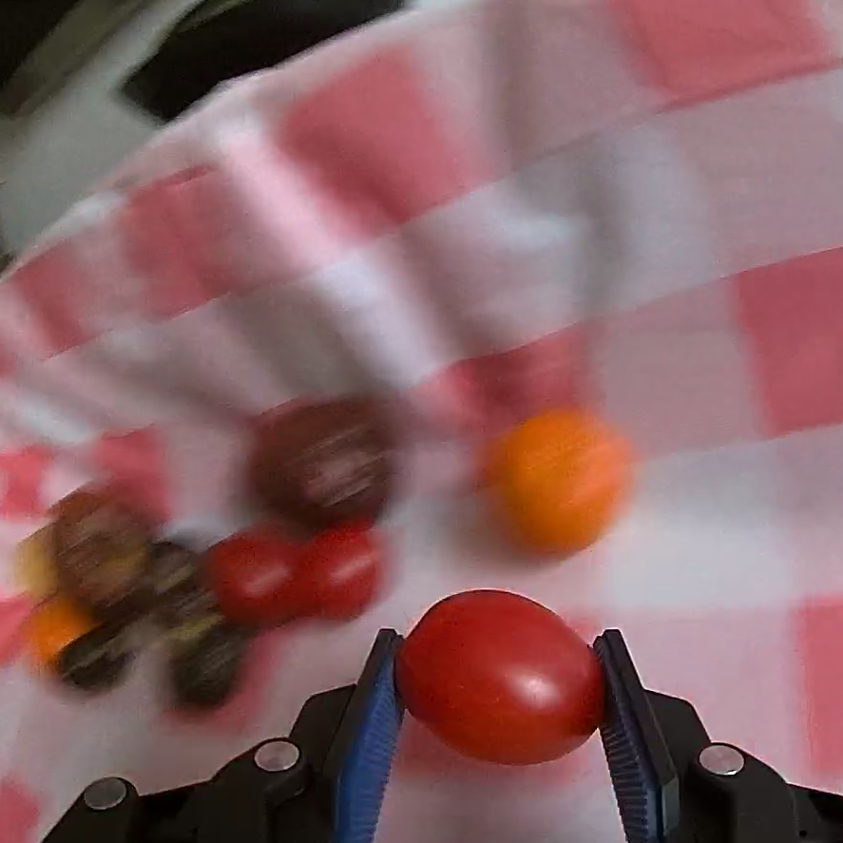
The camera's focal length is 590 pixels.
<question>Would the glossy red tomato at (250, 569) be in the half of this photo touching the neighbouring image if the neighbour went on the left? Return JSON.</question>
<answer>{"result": "yes"}</answer>
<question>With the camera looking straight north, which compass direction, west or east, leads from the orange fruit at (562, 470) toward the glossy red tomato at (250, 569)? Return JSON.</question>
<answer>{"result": "west"}</answer>
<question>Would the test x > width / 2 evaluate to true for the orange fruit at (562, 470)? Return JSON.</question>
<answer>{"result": "yes"}</answer>
